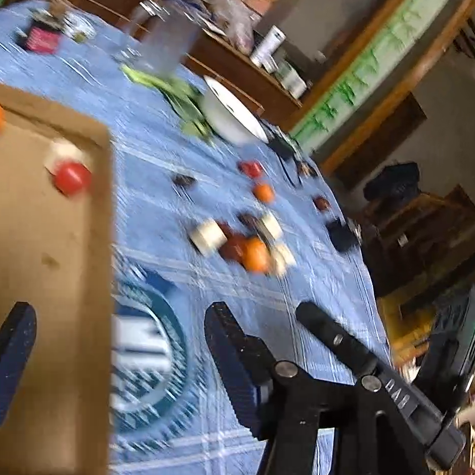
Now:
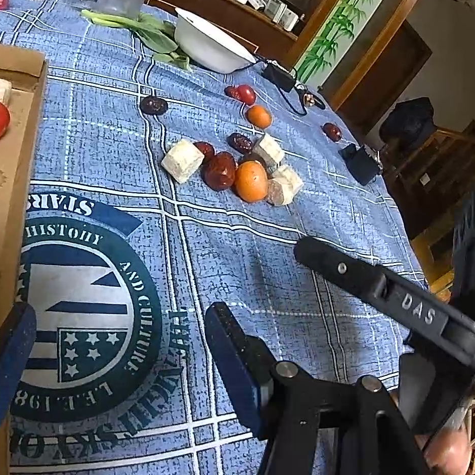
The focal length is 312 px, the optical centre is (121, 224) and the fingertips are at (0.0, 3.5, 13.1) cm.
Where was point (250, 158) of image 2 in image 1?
[255, 235]
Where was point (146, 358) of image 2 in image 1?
[179, 390]
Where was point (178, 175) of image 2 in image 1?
[203, 250]
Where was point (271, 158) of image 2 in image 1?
[271, 235]
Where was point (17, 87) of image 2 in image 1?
[79, 150]
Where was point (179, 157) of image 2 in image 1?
[205, 235]
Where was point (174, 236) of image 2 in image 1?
[199, 300]
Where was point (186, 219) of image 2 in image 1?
[208, 288]
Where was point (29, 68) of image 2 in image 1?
[94, 135]
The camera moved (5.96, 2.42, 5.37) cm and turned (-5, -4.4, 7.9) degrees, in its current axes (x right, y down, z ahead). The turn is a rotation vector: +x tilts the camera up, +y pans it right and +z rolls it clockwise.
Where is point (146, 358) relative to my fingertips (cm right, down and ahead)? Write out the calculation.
In image 1: (179, 390)
Lens distortion: too large to triangulate
Estimated depth ≈ 15.6 cm
Right of the camera ≈ 1.4 cm
Down from the camera ≈ 7.2 cm
Offset = (right, down, depth) - fingertips = (1.4, 7.2, 15.6) - (0.0, 3.5, 13.1) = (1.4, 3.7, 2.5) cm
Between the fingers? no
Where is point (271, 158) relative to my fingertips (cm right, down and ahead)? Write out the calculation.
In image 1: (271, 235)
Lens distortion: large, but it has little effect on this depth
With the camera's turn undone = (271, 235) rotated by (5, 4.4, -7.9) degrees = (300, 184)
Disparity in x = 300 - 271 = 29 px
Pixels from centre = 300 - 121 = 179 px
Depth = (focal length · move right - pixels from centre · move ahead) / disparity = (312 · 5.96 - 179 · 5.37) / 29 = (1859.52 - 961.23) / 29 = 898.29 / 29 = 31.0 cm
Right of the camera ≈ 16.7 cm
Down from the camera ≈ -7.3 cm
Offset = (right, down, depth) - fingertips = (16.7, -7.3, 31.0) - (0.0, 3.5, 13.1) = (16.7, -10.8, 17.9) cm
Between the fingers? no
